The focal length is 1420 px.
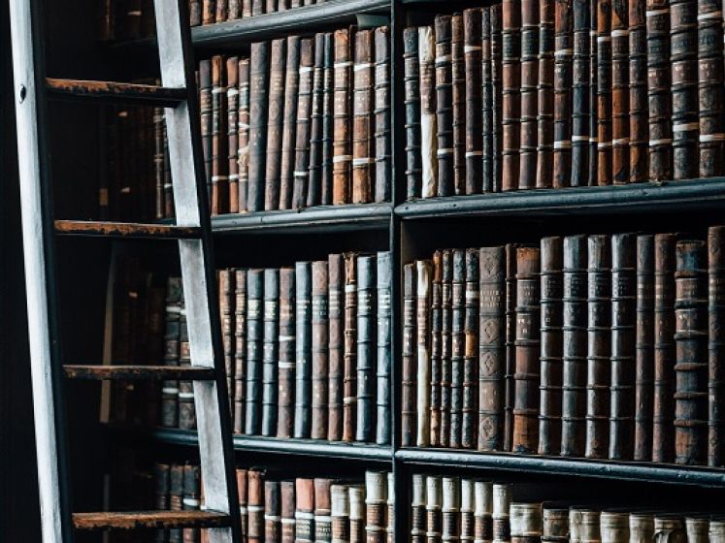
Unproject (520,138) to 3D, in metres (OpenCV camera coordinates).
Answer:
(0.26, -0.22, 2.36)

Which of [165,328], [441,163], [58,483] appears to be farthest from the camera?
[165,328]

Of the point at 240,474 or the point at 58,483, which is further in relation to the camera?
the point at 240,474

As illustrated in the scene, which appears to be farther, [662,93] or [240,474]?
[240,474]

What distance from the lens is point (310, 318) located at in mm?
2660

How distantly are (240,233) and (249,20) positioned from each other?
1.36ft

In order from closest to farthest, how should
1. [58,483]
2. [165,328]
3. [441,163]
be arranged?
[58,483] < [441,163] < [165,328]

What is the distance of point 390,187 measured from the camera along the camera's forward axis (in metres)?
2.54

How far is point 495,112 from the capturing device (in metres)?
2.39

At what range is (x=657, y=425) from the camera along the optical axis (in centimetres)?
215

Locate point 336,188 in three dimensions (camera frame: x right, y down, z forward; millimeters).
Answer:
(-48, -152, 2615)

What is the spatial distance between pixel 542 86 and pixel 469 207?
238 millimetres

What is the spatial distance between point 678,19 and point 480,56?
387 millimetres

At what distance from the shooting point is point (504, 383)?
93.3 inches

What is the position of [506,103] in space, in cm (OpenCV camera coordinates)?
(24, -28, 237)

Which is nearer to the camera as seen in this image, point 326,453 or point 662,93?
point 662,93

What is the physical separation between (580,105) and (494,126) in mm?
176

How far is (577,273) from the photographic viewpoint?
2262 millimetres

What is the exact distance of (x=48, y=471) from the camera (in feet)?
6.88

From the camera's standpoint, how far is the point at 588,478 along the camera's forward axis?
95.2 inches

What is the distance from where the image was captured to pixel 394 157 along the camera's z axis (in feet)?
8.24

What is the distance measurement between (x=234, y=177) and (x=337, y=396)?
51cm

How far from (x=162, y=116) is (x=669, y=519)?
1377 mm
